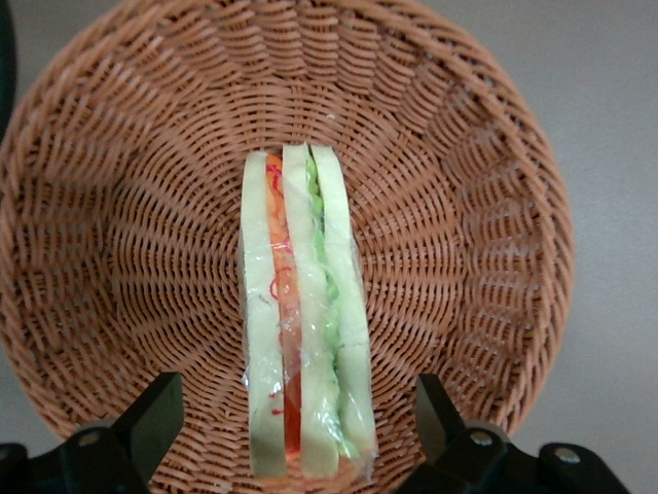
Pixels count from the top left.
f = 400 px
From the wrist cam's point of view, where is the basket @ [122, 207] relative to the gripper's aim, horizontally and vertically?
=> left by 11.3 centimeters and up by 6.6 centimeters
Can you tell me how I should move the hand, sideways, vertically and forward or back, to get to the sandwich @ [302, 329]?
=> right by 0.1 centimeters, up by 2.6 centimeters and back by 1.1 centimeters
Project the fingertip-to-basket @ [122, 207] vector onto the approach axis: how long is it?
=> roughly 8.9 centimeters
